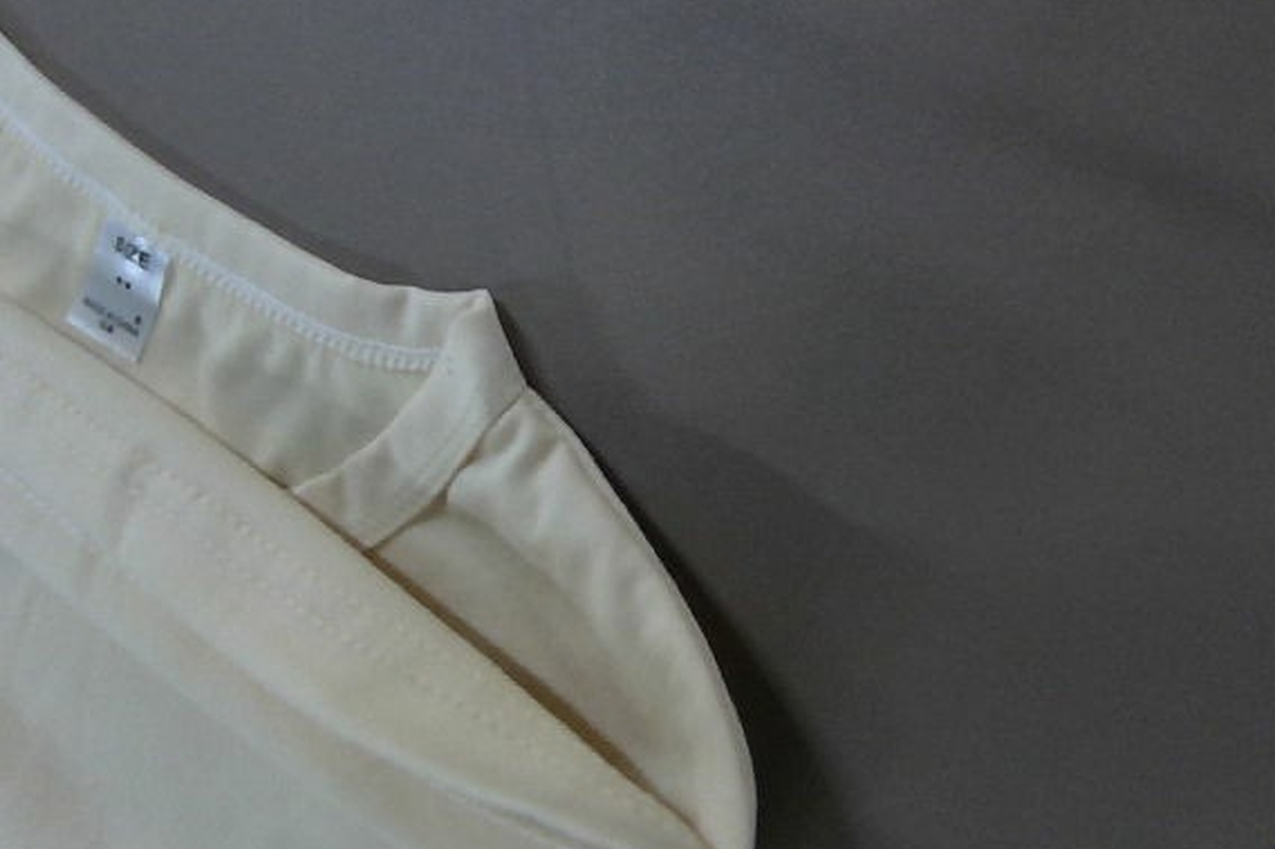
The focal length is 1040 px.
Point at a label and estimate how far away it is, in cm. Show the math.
Pixel: (119, 299)
Endpoints: (101, 344), (142, 237)
Apparent size = √((142 - 101)² + (344 - 237)²) = 115 px
Real size ≈ 2.8 cm
Distance = focal length · real size / apparent size = 1040 · 2.8 / 115 = 25.3 cm
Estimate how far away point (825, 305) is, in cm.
19.1
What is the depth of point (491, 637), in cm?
21.5
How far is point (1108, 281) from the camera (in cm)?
17.4
